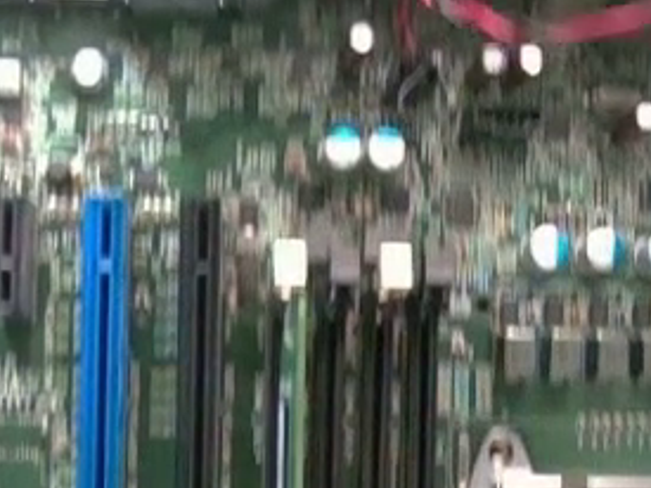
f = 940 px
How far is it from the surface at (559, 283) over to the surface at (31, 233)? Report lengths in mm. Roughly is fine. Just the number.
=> 119
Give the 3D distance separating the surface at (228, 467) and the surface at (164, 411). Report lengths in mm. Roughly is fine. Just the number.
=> 19
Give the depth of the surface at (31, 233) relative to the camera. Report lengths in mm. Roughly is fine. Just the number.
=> 200
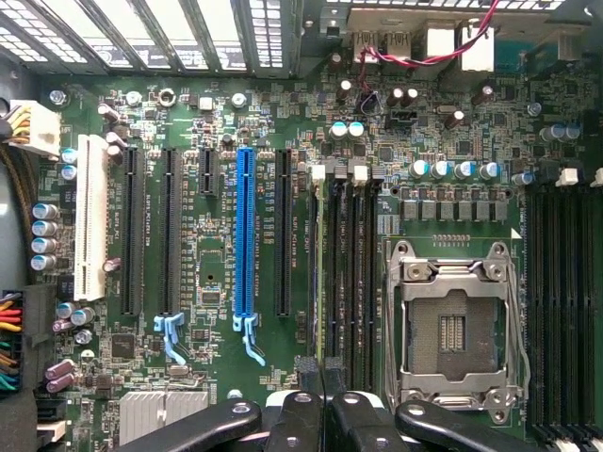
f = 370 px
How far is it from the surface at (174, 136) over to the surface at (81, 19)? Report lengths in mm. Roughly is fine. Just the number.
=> 67
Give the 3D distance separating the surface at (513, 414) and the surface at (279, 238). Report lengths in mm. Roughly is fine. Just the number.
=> 167
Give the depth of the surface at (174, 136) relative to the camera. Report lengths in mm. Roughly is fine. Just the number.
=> 207
